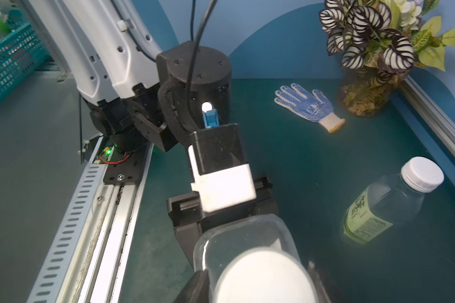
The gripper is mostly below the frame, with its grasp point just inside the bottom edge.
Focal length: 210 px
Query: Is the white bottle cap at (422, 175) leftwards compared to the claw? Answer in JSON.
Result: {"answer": false}
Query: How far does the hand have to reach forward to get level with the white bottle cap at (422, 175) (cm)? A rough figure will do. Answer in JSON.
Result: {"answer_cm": 16}
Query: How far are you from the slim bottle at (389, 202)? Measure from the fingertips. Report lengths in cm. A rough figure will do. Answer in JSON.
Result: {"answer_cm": 27}
